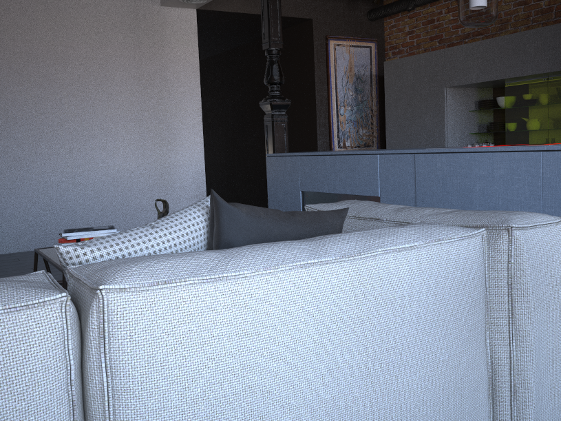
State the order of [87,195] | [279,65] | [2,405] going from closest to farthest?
[2,405] < [279,65] < [87,195]

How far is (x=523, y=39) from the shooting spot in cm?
528

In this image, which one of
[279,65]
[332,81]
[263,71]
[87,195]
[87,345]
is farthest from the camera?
[263,71]

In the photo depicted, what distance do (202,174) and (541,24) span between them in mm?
3796

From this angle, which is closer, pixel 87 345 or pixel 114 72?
pixel 87 345

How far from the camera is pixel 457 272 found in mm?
1533

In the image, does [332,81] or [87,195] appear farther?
[332,81]

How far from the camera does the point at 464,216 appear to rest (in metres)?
1.82

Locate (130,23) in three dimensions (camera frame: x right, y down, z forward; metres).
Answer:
(-1.54, -1.91, 6.25)

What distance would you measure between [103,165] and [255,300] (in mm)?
5295

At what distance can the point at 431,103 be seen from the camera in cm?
630

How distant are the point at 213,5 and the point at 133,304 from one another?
6084 millimetres

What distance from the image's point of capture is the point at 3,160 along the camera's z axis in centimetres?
575

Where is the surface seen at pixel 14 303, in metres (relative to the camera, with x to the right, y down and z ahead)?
(-0.45, 0.16, 1.04)

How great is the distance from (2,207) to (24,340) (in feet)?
17.1

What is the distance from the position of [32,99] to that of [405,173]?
13.2ft

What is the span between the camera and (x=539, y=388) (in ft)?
5.54

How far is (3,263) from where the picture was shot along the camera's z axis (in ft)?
17.3

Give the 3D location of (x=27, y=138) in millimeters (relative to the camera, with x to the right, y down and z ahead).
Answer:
(-2407, -688, 5838)

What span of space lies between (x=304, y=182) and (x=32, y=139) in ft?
9.94

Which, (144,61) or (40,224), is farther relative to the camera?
(144,61)

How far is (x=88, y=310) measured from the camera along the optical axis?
1.13m

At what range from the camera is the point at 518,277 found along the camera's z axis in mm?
1639
